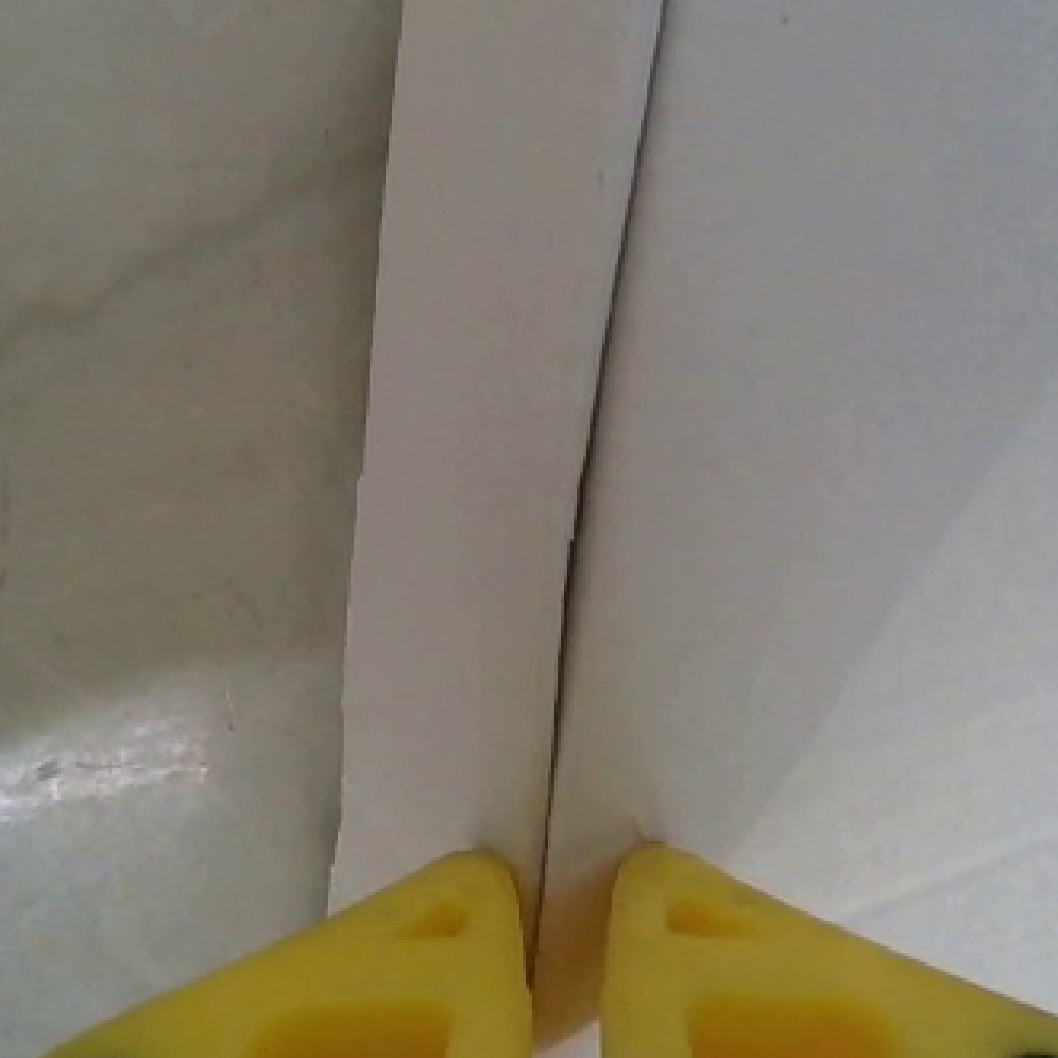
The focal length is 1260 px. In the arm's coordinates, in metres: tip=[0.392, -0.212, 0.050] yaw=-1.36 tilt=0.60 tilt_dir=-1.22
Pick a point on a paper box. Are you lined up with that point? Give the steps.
Paper box: pixel (989, 482)
Spot straight below the gripper: (455, 813)
Gap right in the image: about 0.043 m
Gap up in the image: about 0.026 m
Image right, in the arm's axes = (cos(yaw), sin(yaw)) = (cos(-1.36), sin(-1.36)) = (0.209, -0.978)
Image up, in the arm's axes = (-sin(yaw), cos(yaw)) = (0.978, 0.209)
Move = gap right * image right + gap up * image up = 0.043 * (0.209, -0.978) + 0.026 * (0.978, 0.209) = (0.034, -0.037) m
Goal = tip + move = (0.392, -0.212) + (0.034, -0.037) = (0.426, -0.249) m
Length of the move = sqrt(0.034^2 + (-0.037)^2) = 0.050 m
Lined up (within 0.02 m)? 0.050 >= 0.02, so no
